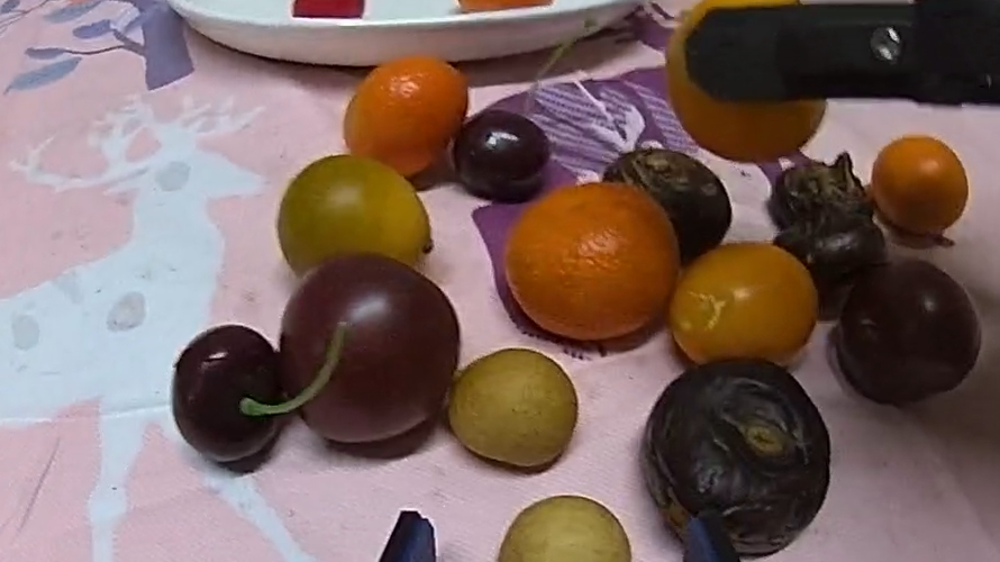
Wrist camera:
In top-left-origin pixel coordinates, would checking whether the y of the orange @ (594, 252) exceeds the y of the small yellow-green round fruit @ (563, 556) return true? no
After swapping the positions of the small yellow-green round fruit @ (563, 556) and the dark fruit @ (737, 440) in an editor, which side of the dark fruit @ (737, 440) is the small yellow-green round fruit @ (563, 556) on, left or right? right
Sweeping a sheet leftward across the whole view, which ends up covered last: the small yellow-green round fruit @ (563, 556) or the dark fruit @ (737, 440)? the small yellow-green round fruit
